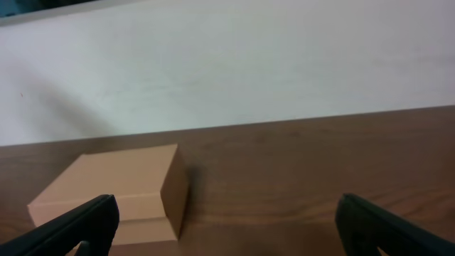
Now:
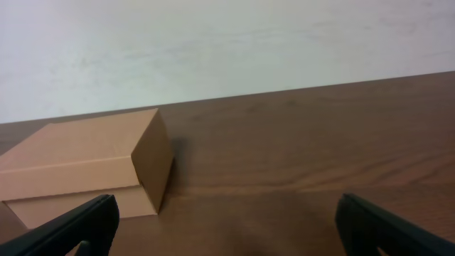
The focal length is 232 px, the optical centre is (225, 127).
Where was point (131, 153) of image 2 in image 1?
[160, 190]
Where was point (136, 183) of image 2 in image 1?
[163, 215]
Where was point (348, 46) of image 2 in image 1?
[347, 82]
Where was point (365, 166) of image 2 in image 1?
hidden
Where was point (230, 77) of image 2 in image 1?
[239, 107]
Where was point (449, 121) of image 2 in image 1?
[436, 158]
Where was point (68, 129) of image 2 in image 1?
[100, 162]
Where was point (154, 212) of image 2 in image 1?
[175, 238]
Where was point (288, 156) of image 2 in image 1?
[292, 188]
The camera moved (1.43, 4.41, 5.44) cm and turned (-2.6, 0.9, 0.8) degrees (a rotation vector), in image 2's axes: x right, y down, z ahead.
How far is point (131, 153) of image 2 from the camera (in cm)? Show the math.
In image 1: (160, 190)
Lens distortion: small
Corrected for the turn = (160, 190) rotated by (2.6, -0.9, -0.8) degrees = (158, 180)
Disparity in x = 158 - 131 = 27 px
Pixels from centre = 158 - 225 = -67 px
Depth = (focal length · move right - pixels from centre · move ahead) / disparity = (232 · 1.43 - (-67) · 5.44) / 27 = (331.76 - (-364.48)) / 27 = 696.24 / 27 = 25.8 cm
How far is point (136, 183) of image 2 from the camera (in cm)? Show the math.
In image 1: (163, 215)
Lens distortion: small
Corrected for the turn = (163, 215) rotated by (2.6, -0.9, -0.8) degrees = (161, 204)
Disparity in x = 161 - 136 = 25 px
Pixels from centre = 161 - 225 = -64 px
Depth = (focal length · move right - pixels from centre · move ahead) / disparity = (232 · 1.43 - (-64) · 5.44) / 25 = (331.76 - (-348.16)) / 25 = 679.92 / 25 = 27.2 cm
